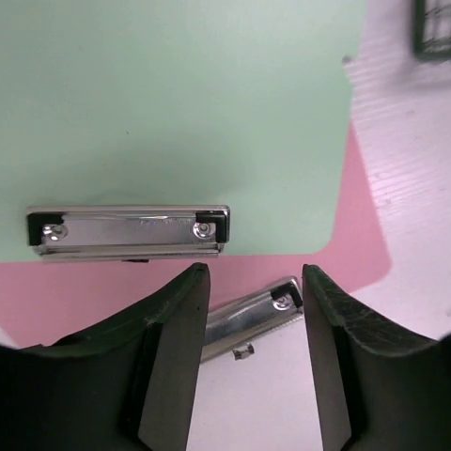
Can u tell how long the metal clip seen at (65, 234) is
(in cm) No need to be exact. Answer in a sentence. Measured along its longest side, the metal clip seen at (65, 234) is about 10 centimeters.
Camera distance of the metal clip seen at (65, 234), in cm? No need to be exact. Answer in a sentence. The metal clip seen at (65, 234) sits 19 centimeters from the camera.
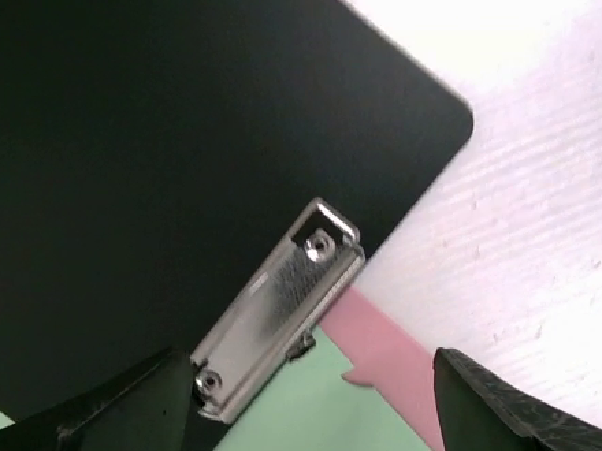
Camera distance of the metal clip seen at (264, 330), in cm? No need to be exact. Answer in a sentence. The metal clip seen at (264, 330) sits 20 centimeters from the camera.
